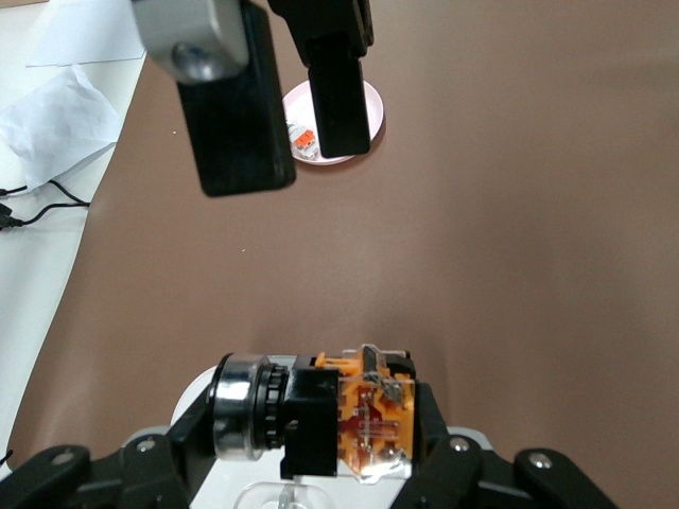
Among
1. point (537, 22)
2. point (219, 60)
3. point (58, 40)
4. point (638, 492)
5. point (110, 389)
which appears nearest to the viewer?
point (219, 60)

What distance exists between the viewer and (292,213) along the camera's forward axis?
0.628m

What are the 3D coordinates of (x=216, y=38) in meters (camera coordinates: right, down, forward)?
(-0.030, -0.052, 0.096)

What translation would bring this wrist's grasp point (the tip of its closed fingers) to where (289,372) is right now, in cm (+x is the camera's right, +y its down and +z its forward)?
(-0.7, -2.6, -3.4)

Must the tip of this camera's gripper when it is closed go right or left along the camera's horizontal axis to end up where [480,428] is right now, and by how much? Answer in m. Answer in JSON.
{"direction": "right", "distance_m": 0.167}

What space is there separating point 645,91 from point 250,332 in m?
0.680

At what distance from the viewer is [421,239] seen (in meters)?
0.575

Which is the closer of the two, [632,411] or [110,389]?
[632,411]

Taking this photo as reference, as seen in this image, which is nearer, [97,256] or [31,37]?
[97,256]

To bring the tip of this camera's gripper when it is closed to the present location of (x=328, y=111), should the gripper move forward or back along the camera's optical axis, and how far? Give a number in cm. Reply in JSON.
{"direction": "forward", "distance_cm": 3.5}

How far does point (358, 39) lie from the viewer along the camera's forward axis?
17.4 centimetres

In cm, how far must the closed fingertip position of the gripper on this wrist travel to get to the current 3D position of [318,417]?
4.9

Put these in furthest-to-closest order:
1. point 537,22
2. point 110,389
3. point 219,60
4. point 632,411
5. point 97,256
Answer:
point 537,22
point 97,256
point 110,389
point 632,411
point 219,60

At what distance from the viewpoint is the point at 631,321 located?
1.593 feet

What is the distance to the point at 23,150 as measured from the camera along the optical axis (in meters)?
0.774

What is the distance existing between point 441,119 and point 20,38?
39.11 inches

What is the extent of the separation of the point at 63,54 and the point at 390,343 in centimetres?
95.5

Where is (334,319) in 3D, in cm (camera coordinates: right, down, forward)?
(-1.1, 8.1, 54.8)

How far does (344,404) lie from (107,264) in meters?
0.647

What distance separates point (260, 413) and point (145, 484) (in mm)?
37

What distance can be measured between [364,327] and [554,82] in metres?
0.493

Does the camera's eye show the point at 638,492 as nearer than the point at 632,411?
Yes

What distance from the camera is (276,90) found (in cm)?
11.7

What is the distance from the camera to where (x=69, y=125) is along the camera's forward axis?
0.784 meters

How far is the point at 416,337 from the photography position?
521 mm

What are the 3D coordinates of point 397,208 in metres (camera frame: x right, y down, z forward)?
(0.079, -0.074, 0.601)

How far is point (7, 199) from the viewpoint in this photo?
0.745 meters
